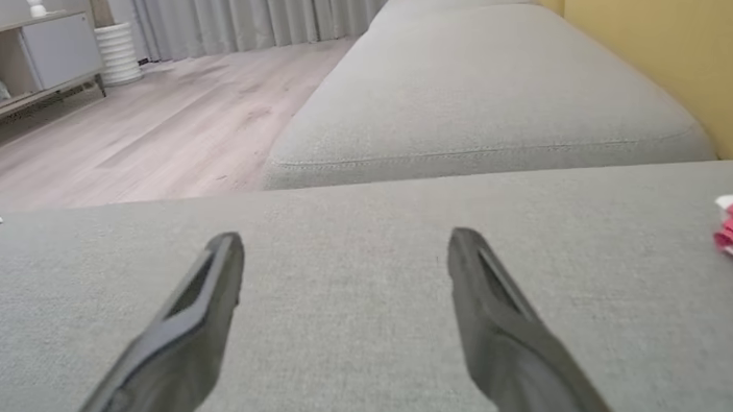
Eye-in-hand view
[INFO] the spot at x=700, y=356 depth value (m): 0.238
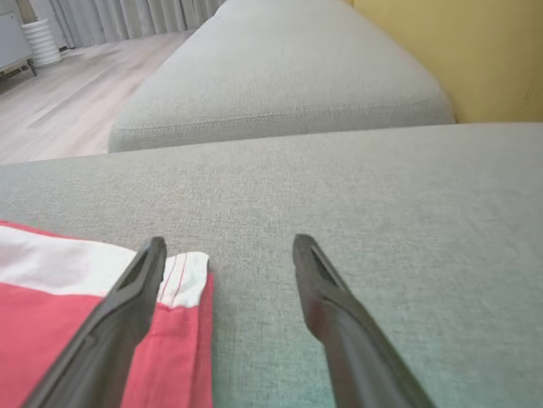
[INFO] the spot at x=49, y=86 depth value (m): 2.078
